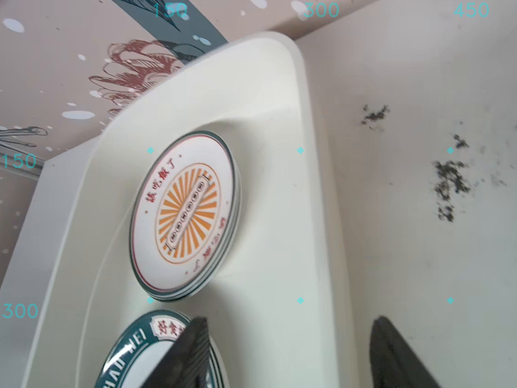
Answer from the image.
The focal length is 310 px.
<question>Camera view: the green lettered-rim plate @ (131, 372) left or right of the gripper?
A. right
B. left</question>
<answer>B</answer>
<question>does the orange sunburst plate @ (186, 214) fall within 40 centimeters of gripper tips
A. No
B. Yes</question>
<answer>B</answer>
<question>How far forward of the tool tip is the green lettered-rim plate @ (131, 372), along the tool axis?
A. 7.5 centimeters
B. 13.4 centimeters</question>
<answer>B</answer>
